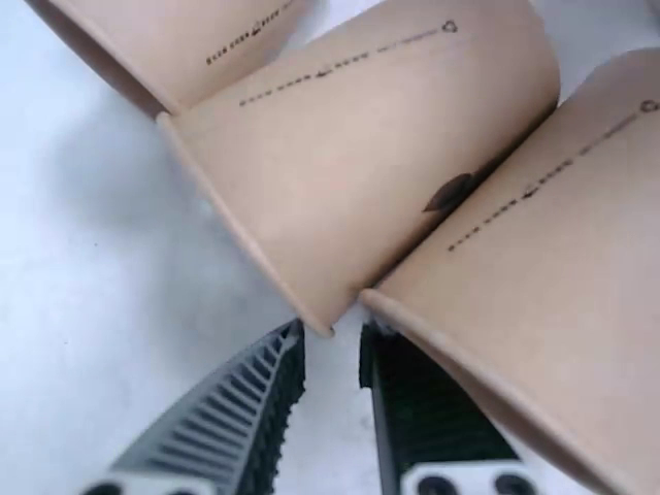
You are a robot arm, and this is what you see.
The surface at (286, 354) to the surface at (204, 225), how far in cm? Just the number.
=> 7.8
The surface at (294, 234) and the surface at (24, 385): distance in cm? Just the number.
=> 14.3
From where this photo was taken, how far away is the surface at (129, 243) in cm? Just the number.
=> 17.9
does the camera sit more than 20 cm from the surface at (369, 141)
Yes or no?
=> no
